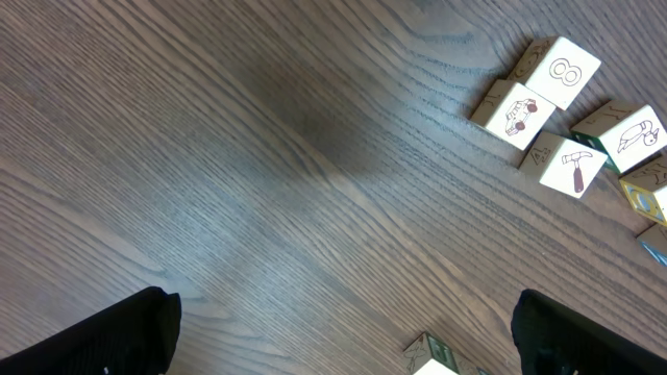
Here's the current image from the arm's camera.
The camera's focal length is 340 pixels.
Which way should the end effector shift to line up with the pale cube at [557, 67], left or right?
right

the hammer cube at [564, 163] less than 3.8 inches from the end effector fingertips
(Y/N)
N

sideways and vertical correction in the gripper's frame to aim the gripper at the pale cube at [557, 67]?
right 125 millimeters and up 50 millimeters

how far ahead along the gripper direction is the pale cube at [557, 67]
128 millimeters

